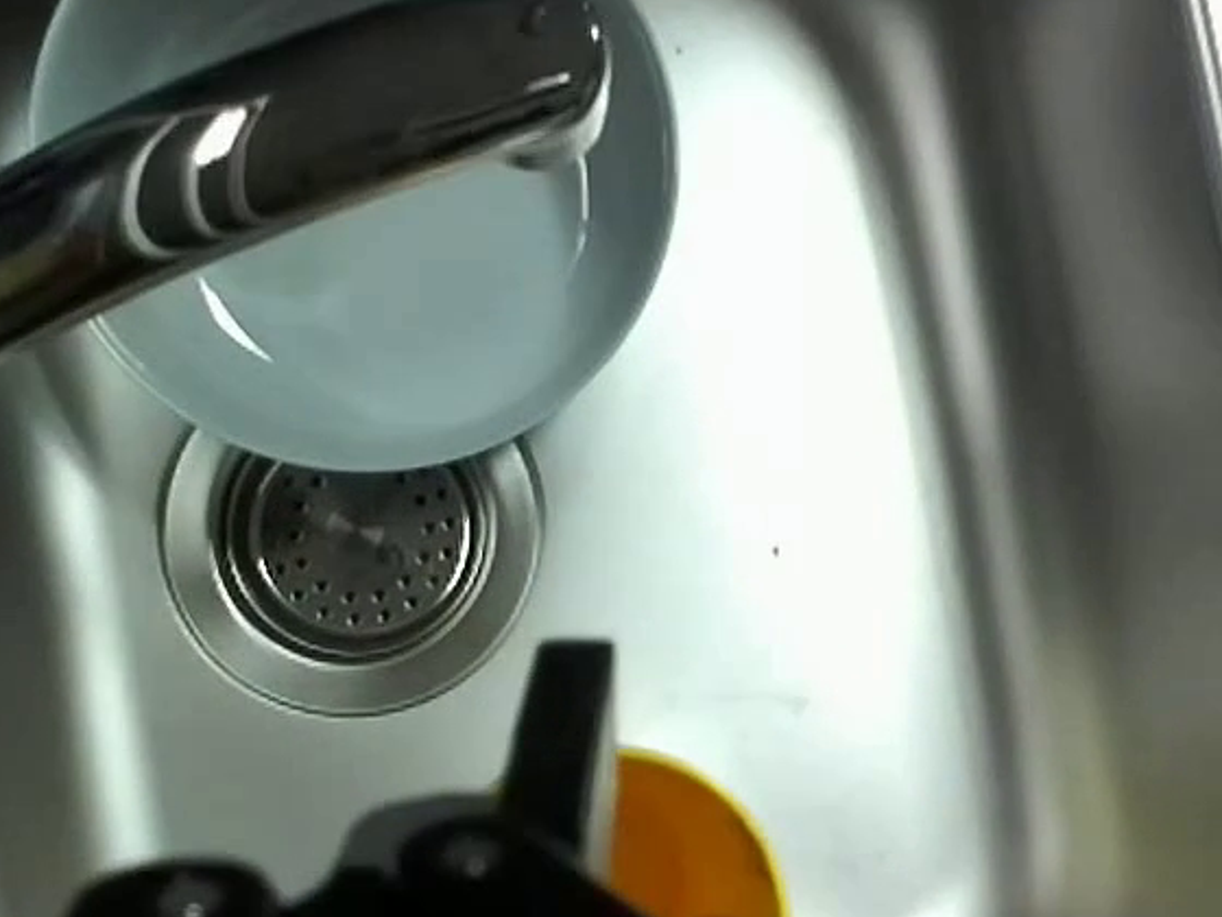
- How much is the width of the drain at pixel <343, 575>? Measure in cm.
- 7.6 cm.
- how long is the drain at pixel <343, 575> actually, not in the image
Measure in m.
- 0.114 m.
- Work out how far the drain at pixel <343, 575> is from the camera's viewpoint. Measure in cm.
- 51.1 cm.
